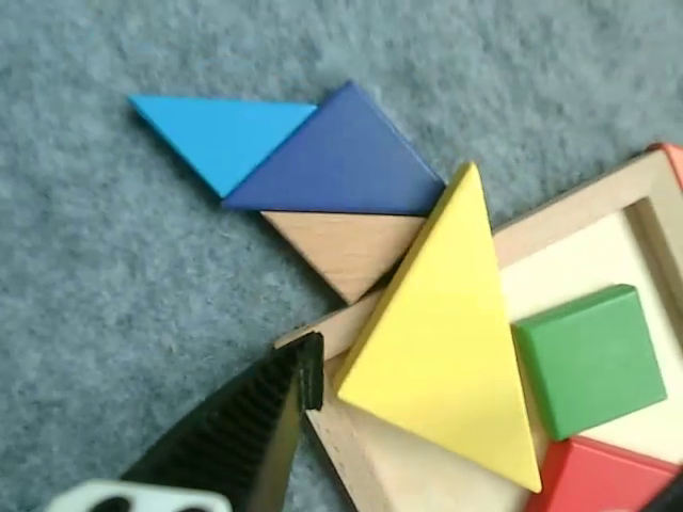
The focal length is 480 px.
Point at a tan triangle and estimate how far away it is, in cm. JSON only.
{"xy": [352, 250], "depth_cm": 12.8}
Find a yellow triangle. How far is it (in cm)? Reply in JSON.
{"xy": [430, 365], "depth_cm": 12.2}
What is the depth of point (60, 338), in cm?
13.0
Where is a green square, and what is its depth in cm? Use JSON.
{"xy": [587, 351], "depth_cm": 13.3}
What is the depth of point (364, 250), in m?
0.128
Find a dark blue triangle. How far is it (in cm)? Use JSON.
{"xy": [347, 162], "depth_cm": 12.5}
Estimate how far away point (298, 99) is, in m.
0.131
